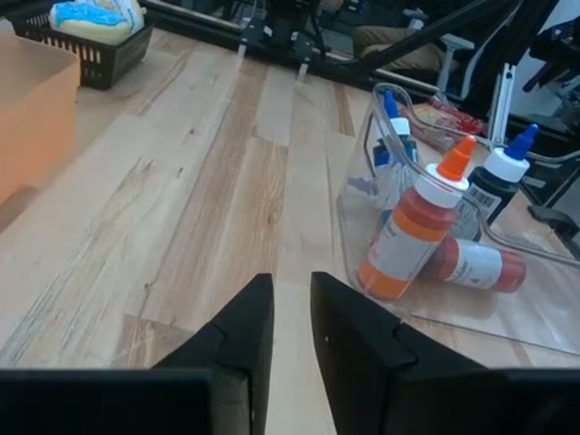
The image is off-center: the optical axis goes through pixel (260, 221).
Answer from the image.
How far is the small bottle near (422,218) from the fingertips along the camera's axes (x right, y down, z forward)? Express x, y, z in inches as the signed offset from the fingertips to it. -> (3.6, -0.8, 5.3)
